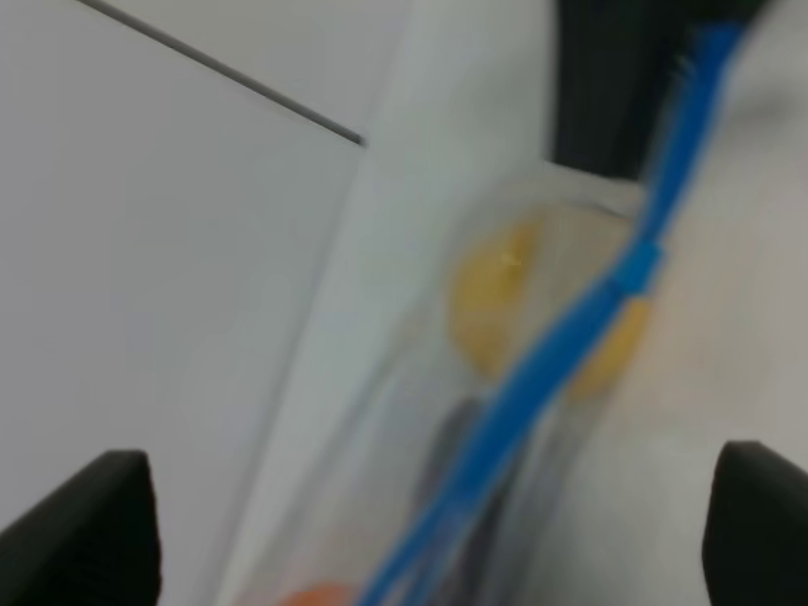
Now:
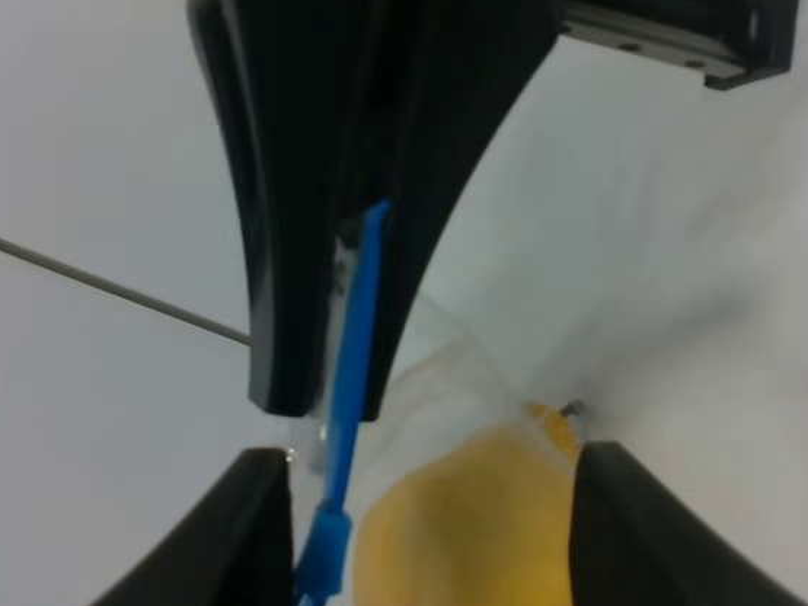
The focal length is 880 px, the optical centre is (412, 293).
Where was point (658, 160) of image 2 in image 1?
out of view
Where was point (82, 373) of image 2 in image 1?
[136, 37]
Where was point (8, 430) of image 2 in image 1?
[74, 91]
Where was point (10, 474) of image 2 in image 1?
[84, 134]
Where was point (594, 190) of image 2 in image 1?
out of view
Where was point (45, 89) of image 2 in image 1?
out of view
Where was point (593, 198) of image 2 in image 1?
out of view
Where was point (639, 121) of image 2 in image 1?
out of view
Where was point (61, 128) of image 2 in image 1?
out of view
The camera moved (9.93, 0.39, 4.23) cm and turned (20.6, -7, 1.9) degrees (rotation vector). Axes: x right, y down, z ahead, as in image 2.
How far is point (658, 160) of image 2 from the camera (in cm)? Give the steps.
Match in image 1: out of view, so can't triangulate
Depth ≈ 36.7 cm
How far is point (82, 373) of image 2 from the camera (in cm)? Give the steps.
Match in image 1: (136, 37)
Lens distortion: small
With the camera's turn undone = (136, 37) rotated by (-20.6, 7, -1.9) degrees = (256, 370)
Shift in x = 256 − 82 = 174 px
Pixels from centre = 256 − 412 = -156 px
Depth = (focal length × move right − pixels from centre × move ahead) / shift = (880 × 9.93 − (-156) × 4.23) / 174 = (8738.4 − (-659.88)) / 174 = 9398.28 / 174 = 54.0 cm
